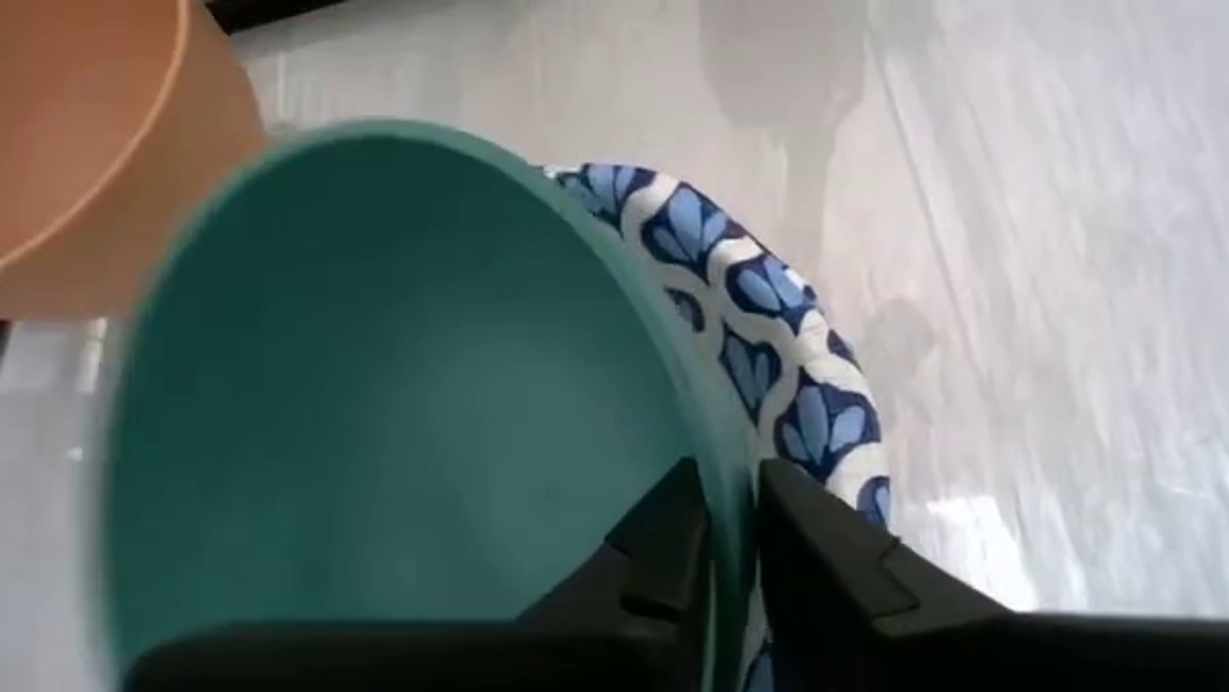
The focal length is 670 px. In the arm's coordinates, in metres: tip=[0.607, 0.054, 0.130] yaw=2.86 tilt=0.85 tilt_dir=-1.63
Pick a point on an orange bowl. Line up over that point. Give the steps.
Orange bowl: pixel (167, 143)
Spot straight below the gripper: (727, 488)
Error right in the image ≈ -0.178 m
Error up in the image ≈ 0.129 m
Image right, in the arm's axes = (cos(yaw), sin(yaw)) = (cos(2.86), sin(2.86)) = (-0.961, 0.278)
Image up, in the arm's axes = (-sin(yaw), cos(yaw)) = (-0.278, -0.961)
Move = error right * image right + error up * image up = -0.178 * (-0.961, 0.278) + 0.129 * (-0.278, -0.961) = (0.135, -0.173) m
New position = tip + move = (0.607, 0.054) + (0.135, -0.173) = (0.742, -0.119) m
Distance to move = sqrt(0.135^2 + (-0.173)^2) = 0.219 m
Lined up before the move (within 0.02 m)? 0.219 >= 0.02, so no
